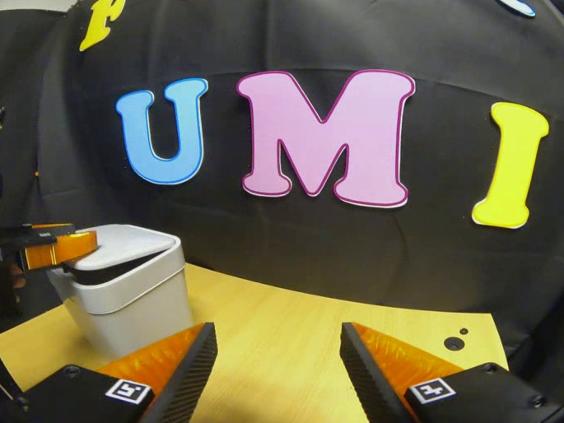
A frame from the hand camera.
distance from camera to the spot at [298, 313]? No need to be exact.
24 inches.
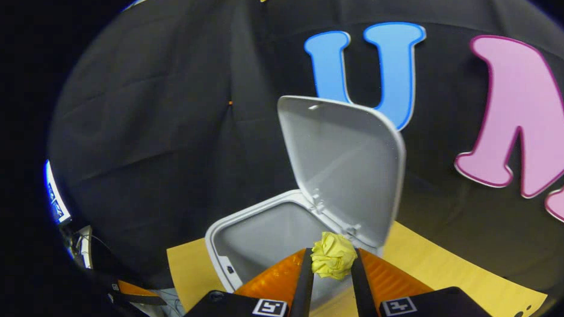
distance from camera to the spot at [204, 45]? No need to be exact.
21 inches.
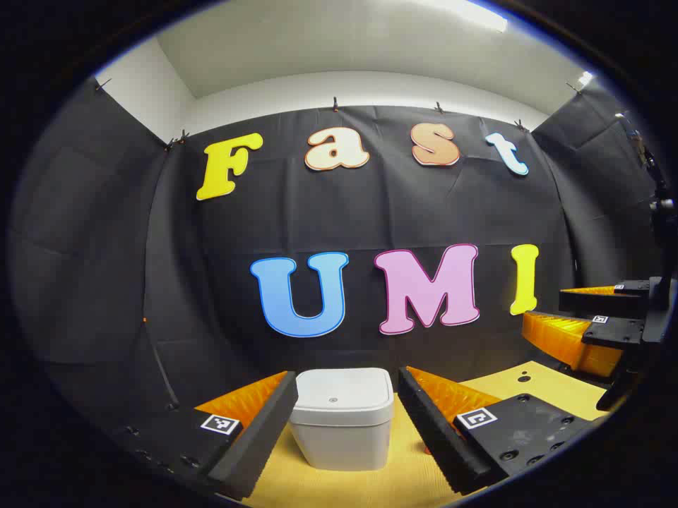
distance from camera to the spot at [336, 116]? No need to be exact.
31 inches.
